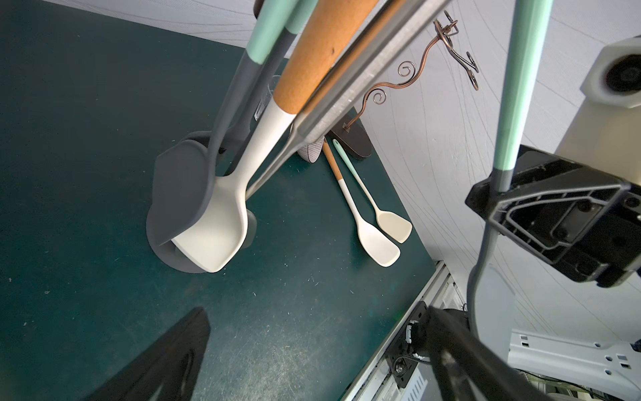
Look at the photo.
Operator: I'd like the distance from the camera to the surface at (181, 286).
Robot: 11.9 in
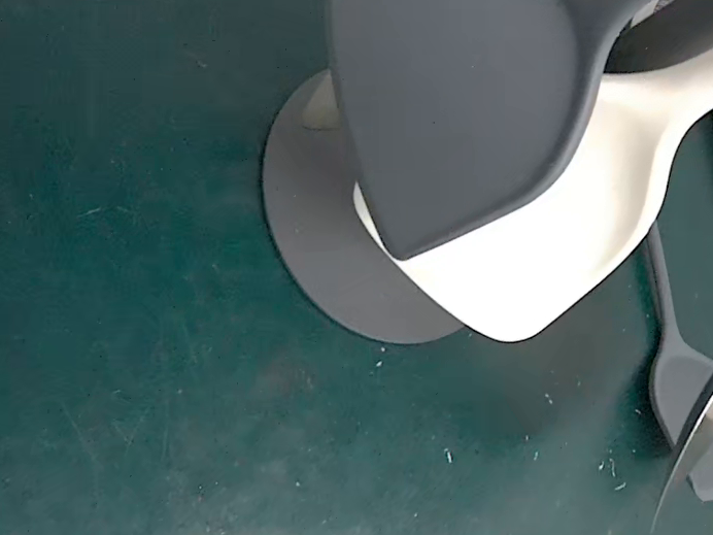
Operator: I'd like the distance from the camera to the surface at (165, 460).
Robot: 11.6 in
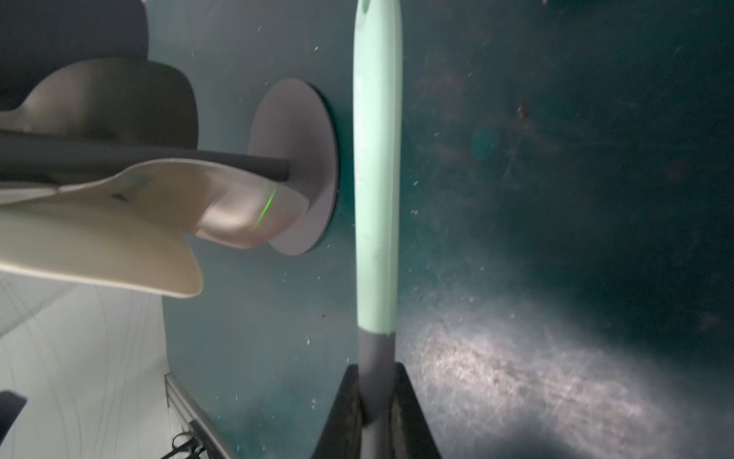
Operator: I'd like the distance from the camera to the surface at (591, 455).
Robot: 4.3 in
